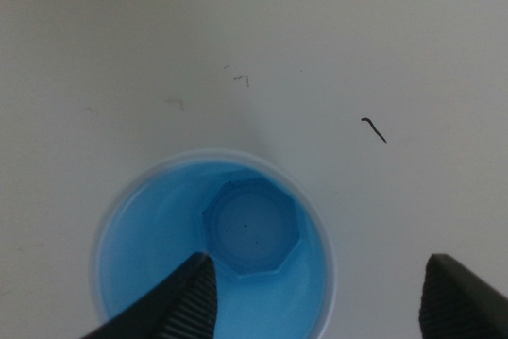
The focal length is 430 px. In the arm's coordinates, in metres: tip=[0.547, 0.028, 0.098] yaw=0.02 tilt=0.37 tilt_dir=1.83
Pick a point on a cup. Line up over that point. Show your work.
Cup: at (246, 222)
Going straight down, the gripper lands at: (327, 234)
Error right in the picture ≈ -0.040 m
Error up in the picture ≈ 0.006 m
Picture right, in the arm's axes = (cos(yaw), sin(yaw)) = (cos(0.02), sin(0.02)) = (1.000, 0.020)
Picture up, in the arm's axes = (-sin(yaw), cos(yaw)) = (-0.020, 1.000)
Move = error right × picture right + error up × picture up = -0.040 × (1.000, 0.020) + 0.006 × (-0.020, 1.000) = (-0.040, 0.005) m
Goal = tip + move = (0.547, 0.028) + (-0.040, 0.005) = (0.507, 0.033) m
Distance to move = √((-0.040)² + 0.005²) = 0.040 m
Already lined up (within 0.02 m)? 0.040 ≥ 0.02, so no
